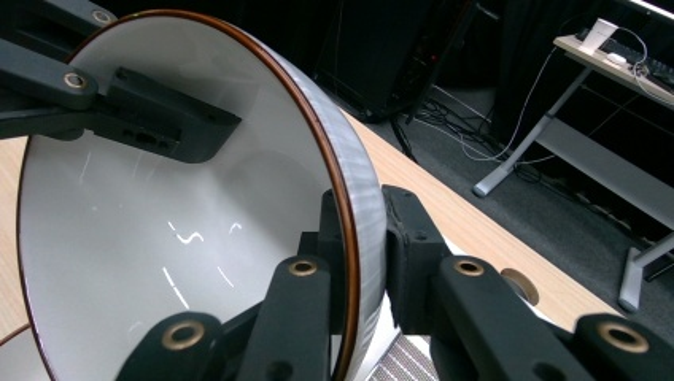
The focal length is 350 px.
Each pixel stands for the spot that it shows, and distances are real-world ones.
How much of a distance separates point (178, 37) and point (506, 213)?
1800mm

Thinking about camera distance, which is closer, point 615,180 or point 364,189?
point 364,189

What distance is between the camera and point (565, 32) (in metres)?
1.525

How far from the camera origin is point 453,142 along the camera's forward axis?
2012mm

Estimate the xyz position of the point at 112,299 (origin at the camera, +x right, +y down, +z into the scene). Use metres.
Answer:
(-0.098, 0.048, 0.149)

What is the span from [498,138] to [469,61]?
488 mm

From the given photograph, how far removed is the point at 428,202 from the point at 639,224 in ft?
6.886

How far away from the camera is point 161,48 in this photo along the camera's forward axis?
98 millimetres

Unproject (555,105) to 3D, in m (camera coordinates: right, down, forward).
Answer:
(1.028, -0.397, 1.610)

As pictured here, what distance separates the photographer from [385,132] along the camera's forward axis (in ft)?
5.968

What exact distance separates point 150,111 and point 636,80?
1527 millimetres

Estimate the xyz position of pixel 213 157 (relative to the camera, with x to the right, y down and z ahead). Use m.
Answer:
(-0.057, -0.015, 0.161)

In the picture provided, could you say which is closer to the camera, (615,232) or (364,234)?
(364,234)

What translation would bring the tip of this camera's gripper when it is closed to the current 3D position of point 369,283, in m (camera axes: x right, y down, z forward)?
(-0.002, 0.013, -0.038)

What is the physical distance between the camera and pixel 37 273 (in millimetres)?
137

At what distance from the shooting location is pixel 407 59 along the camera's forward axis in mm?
1644

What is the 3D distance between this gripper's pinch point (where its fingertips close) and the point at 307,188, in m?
0.031

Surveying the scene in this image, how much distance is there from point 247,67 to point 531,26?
6.741 ft

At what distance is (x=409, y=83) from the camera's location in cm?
188.9

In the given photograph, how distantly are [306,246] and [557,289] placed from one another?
0.445 m

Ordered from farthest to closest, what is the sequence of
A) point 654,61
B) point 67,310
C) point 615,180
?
point 615,180 > point 654,61 > point 67,310

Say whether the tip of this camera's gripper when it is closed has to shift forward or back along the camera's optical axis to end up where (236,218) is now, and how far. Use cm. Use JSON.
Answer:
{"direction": "forward", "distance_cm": 5.1}

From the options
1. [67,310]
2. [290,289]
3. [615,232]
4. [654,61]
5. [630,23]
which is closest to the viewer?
[290,289]

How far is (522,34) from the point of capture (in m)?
1.764

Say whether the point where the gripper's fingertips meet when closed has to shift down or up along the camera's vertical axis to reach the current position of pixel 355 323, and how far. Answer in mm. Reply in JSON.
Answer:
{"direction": "down", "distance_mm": 21}

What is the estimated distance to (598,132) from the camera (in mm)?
1644
